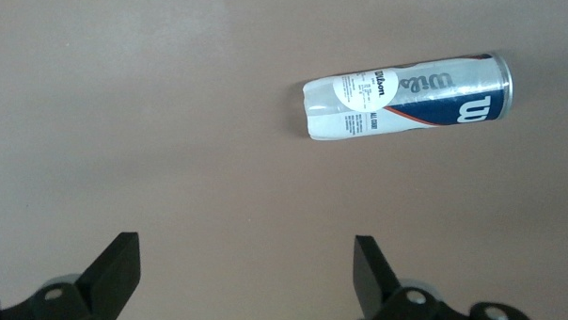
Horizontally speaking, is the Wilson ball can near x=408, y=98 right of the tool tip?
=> Yes.
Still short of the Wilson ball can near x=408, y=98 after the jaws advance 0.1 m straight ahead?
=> Yes.
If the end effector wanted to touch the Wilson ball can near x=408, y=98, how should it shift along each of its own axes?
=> Right by 0.157 m, up by 0.063 m and forward by 0.229 m.
